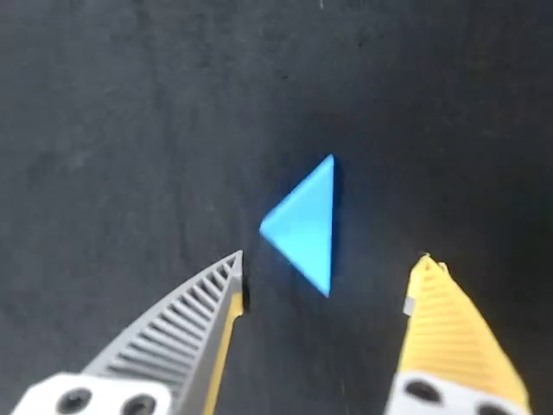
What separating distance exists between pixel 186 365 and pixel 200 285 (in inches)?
1.19

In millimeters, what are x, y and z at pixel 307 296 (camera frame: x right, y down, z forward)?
(15, 35, 149)

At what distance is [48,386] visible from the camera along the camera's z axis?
0.07 metres

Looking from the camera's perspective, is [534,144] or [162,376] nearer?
[162,376]

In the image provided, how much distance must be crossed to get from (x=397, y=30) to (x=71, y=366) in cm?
17.9

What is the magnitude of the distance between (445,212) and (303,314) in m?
0.06

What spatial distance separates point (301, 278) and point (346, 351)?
1.36 inches

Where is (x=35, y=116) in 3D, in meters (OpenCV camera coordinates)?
(-0.082, -0.031, 0.140)

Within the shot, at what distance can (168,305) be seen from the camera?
10.1 centimetres

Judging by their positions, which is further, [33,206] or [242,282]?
[33,206]

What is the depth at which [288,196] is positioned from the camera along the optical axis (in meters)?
0.14

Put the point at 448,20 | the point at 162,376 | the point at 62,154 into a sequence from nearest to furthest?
the point at 162,376 → the point at 448,20 → the point at 62,154

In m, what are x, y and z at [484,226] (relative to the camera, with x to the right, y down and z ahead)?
(0.075, 0.008, 0.136)

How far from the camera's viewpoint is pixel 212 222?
0.14 metres

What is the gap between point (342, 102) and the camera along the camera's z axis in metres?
0.13

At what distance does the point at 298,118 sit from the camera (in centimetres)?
13.2

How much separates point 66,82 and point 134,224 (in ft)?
0.18

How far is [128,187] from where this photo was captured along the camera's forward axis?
0.472 feet

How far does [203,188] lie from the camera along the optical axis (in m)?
0.14

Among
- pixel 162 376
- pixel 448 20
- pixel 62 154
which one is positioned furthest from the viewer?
pixel 62 154

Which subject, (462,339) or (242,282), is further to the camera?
(242,282)

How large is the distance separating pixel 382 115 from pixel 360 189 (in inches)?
1.02

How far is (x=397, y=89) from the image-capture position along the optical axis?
0.13 m
